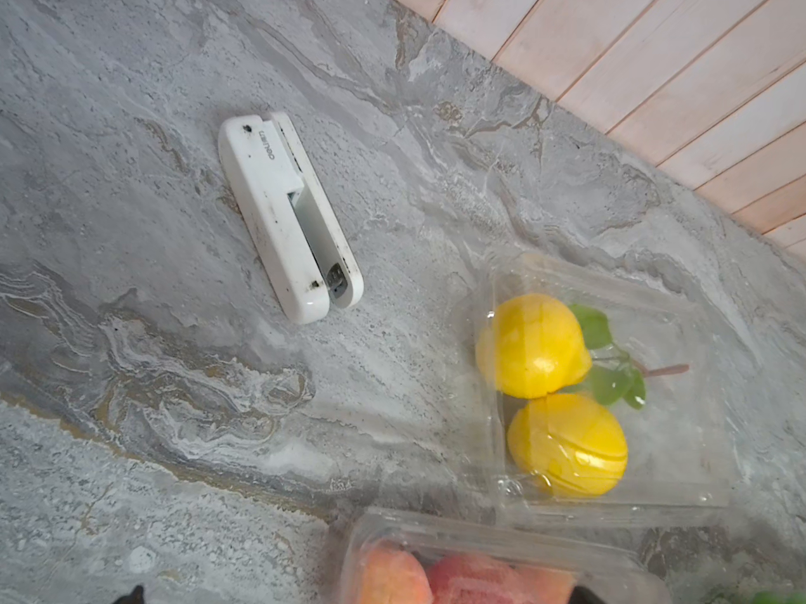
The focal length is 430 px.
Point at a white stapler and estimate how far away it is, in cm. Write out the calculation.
Position in the image: (294, 227)
Opposite edges: (245, 115), (328, 306)
Size in the image = √((328 - 245)² + (306 - 115)²) = 208 px
Real size ≈ 10.2 cm
Depth = focal length × real size / size in the image = 430 × 10.2 / 208 = 21.1 cm
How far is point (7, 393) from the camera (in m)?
0.178
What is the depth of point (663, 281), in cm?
38.9
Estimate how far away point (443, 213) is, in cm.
29.7
